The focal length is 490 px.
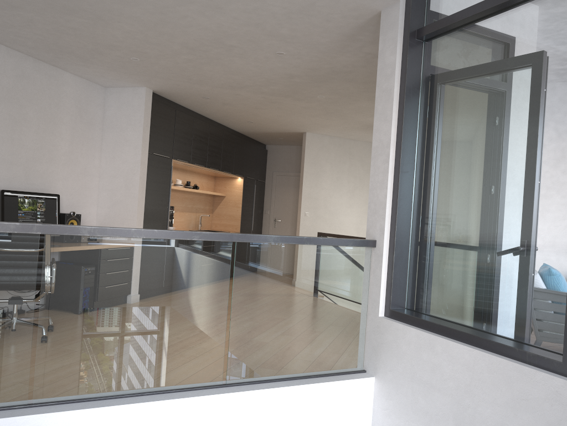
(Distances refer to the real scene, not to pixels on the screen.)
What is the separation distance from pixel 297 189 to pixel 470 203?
7.47m

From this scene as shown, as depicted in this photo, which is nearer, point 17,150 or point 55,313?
point 55,313

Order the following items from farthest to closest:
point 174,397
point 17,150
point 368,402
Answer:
1. point 17,150
2. point 368,402
3. point 174,397

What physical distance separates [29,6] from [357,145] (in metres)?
6.25

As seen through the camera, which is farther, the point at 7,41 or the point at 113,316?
the point at 7,41

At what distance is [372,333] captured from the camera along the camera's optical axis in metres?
3.30

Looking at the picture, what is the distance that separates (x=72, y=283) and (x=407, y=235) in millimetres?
2062

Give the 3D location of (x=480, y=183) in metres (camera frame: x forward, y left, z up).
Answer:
(2.80, -1.12, 0.17)

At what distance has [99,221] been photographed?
6.28m

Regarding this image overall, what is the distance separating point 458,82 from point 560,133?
78 centimetres

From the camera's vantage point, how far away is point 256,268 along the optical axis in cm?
295

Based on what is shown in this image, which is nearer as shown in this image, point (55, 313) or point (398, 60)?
point (55, 313)

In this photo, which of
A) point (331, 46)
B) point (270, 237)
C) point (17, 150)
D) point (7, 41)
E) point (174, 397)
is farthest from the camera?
point (17, 150)

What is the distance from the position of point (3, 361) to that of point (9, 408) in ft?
0.76

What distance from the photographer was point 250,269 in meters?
2.93

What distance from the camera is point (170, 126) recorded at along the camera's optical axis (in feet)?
22.1

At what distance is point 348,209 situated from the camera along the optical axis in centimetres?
903

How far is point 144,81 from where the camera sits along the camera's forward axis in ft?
19.2

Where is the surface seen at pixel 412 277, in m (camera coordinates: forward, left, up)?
(3.24, -0.85, -0.42)

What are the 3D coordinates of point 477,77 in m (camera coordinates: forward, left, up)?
(2.86, -1.13, 0.79)

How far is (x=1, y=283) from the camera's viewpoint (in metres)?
2.34

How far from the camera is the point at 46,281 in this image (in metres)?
2.43

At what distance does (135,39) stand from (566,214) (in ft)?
12.2
